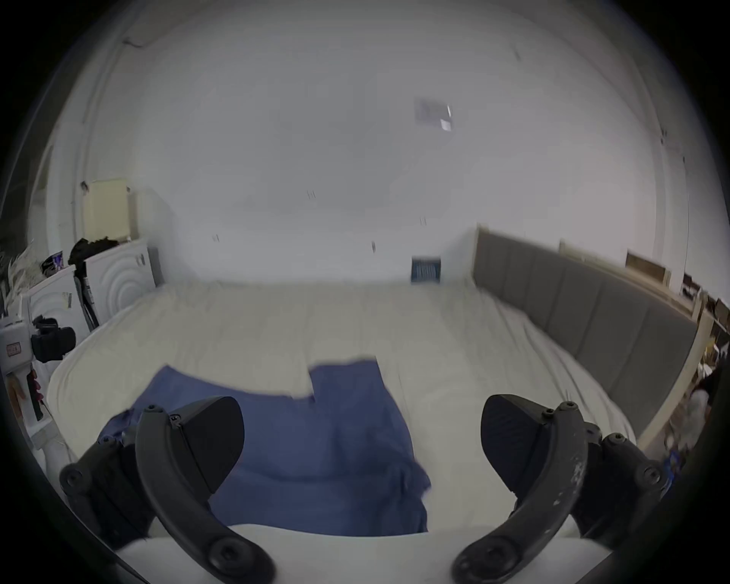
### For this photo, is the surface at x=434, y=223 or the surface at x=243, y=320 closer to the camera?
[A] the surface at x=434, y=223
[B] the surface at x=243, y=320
B

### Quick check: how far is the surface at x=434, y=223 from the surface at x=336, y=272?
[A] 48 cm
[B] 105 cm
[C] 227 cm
A

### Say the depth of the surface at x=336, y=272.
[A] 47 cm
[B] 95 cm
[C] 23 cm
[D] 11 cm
B

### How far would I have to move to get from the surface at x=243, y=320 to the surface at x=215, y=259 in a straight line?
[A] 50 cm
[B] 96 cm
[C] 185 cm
A

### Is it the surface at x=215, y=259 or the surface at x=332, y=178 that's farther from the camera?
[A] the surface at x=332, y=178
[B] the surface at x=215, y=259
B

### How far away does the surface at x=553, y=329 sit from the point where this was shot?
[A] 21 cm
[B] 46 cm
B

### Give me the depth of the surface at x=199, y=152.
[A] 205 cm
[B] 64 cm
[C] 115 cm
B

